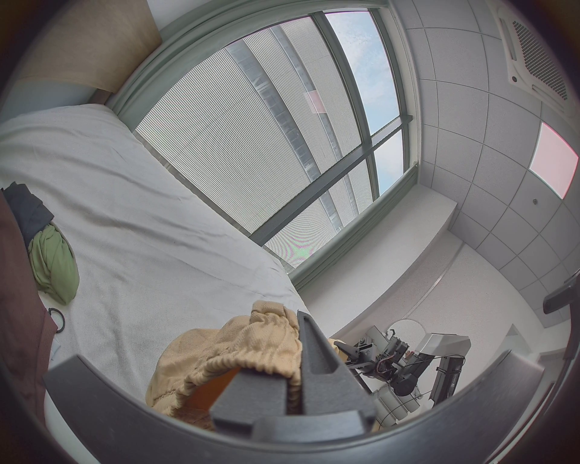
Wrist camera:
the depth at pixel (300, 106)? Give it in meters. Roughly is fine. Close to 1.06m.
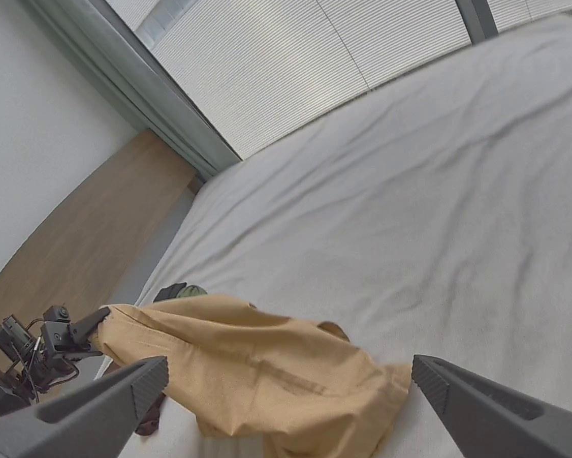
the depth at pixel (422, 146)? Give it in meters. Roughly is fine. Close to 0.55m.
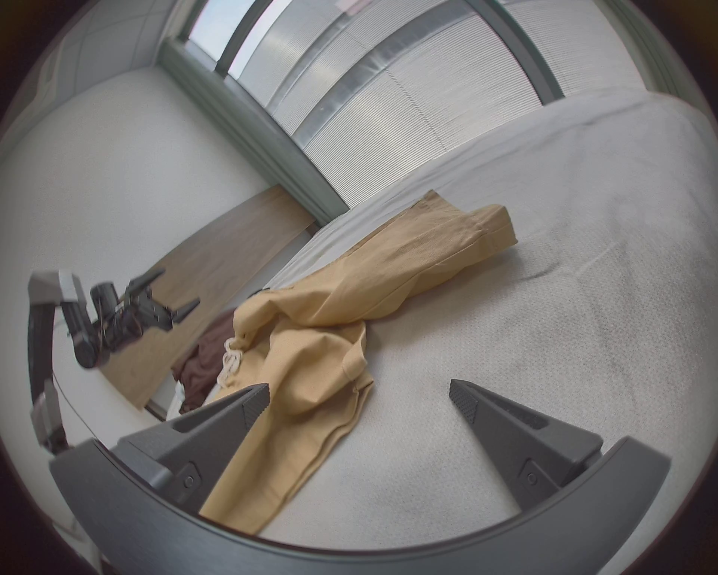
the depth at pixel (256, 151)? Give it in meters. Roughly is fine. Close to 1.07m.
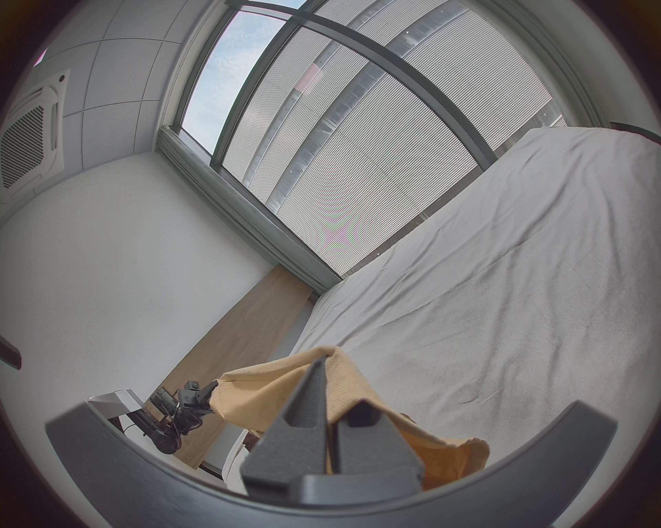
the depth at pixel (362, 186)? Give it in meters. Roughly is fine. Close to 1.16m.
